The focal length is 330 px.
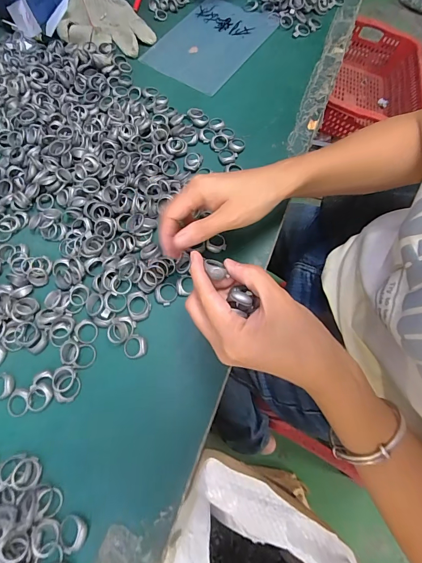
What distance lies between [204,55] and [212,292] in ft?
1.364

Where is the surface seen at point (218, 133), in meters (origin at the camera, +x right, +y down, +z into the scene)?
(0.009, -0.203, 0.408)

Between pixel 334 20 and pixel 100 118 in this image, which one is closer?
pixel 100 118

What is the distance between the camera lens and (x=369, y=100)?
1035 millimetres

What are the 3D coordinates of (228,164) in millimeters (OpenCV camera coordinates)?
(21, -156, 398)

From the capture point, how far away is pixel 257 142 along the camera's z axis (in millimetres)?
410

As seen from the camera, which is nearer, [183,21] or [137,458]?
[137,458]

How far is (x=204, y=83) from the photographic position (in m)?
0.436

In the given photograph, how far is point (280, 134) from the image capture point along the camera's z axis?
41.5 cm

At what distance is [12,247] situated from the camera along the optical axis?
1.231 feet

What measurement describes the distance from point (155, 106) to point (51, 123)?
0.476 feet

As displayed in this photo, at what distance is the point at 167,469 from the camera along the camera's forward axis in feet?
1.097

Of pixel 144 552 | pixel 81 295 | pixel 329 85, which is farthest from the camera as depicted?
pixel 329 85

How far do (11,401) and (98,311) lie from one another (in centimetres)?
10.9

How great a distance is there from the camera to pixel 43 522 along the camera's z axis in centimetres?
31.8

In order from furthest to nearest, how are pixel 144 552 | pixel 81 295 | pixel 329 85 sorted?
pixel 329 85 → pixel 81 295 → pixel 144 552

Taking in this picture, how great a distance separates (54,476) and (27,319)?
139 millimetres

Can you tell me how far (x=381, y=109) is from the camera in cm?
101.9

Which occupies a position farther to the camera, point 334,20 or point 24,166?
point 334,20

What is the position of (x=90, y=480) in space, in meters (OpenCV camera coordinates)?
(-0.107, 0.161, 0.334)

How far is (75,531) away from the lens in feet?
1.065

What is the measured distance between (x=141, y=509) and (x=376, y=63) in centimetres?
137.3

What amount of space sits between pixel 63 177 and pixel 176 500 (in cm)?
35.0
